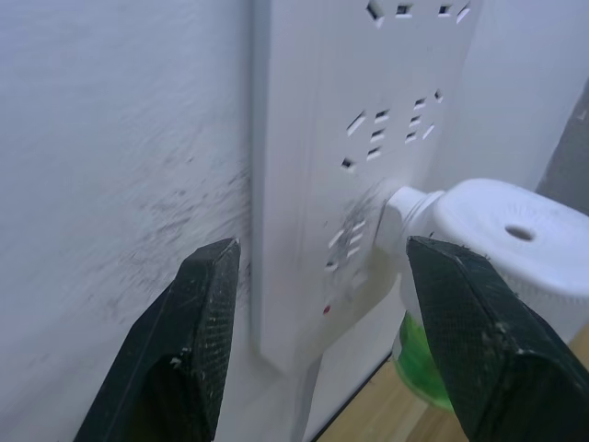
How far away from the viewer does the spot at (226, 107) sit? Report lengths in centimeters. Around 10.2cm.
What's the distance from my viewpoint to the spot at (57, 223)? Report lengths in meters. Depth: 0.087m.
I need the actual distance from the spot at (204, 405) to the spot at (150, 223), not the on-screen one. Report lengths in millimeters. That's roughly 57mm.
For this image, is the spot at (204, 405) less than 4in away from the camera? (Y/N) Y
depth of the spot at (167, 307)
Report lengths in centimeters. It's roughly 7.0cm from the lens.
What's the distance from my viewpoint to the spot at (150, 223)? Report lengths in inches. I'd say 4.1in.
